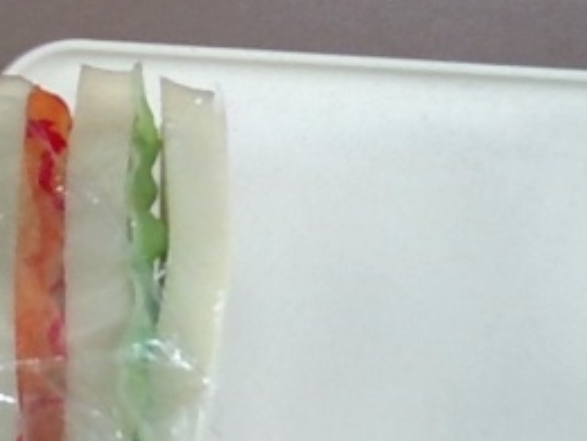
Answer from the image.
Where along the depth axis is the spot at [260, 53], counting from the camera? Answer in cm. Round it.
30 cm
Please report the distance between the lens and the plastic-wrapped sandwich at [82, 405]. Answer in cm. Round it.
13 cm
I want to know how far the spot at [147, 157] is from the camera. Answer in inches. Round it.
7 in
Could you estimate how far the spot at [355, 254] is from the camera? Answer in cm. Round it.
31 cm
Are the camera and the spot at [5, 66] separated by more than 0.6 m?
no
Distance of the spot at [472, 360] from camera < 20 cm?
no
